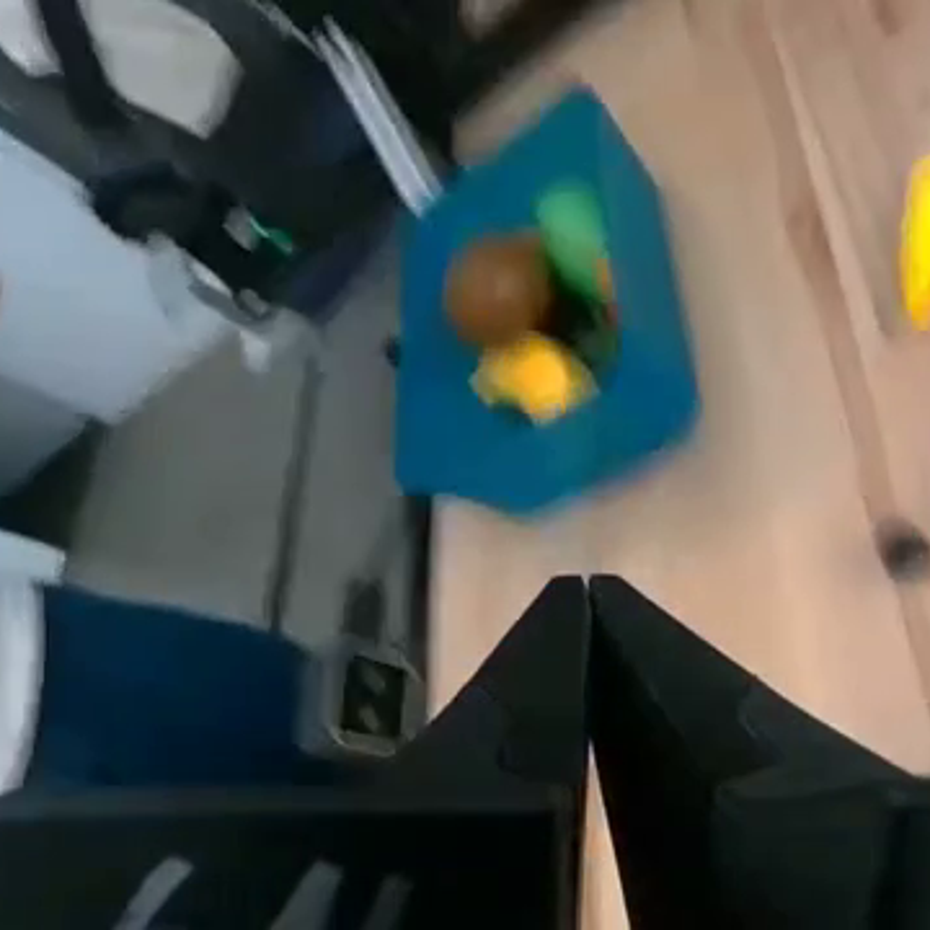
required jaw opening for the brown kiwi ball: 4.9 cm.
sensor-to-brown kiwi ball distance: 38.0 cm.
